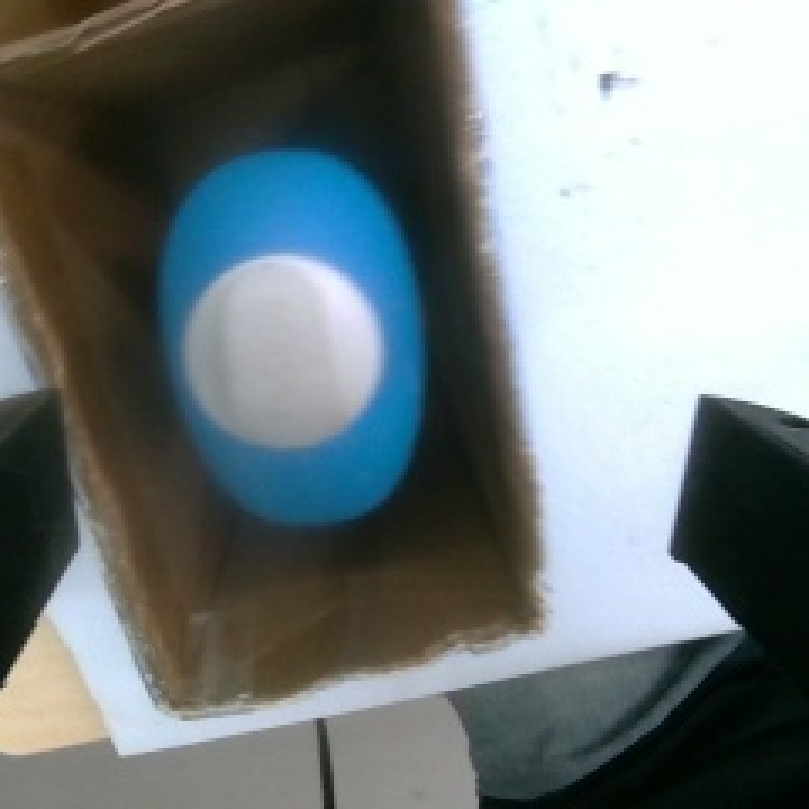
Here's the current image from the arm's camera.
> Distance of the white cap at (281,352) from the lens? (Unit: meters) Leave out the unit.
0.122
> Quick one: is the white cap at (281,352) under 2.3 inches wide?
yes
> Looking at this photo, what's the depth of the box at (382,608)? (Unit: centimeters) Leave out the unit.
19.2
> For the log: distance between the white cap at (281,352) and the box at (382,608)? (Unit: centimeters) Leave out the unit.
9.7
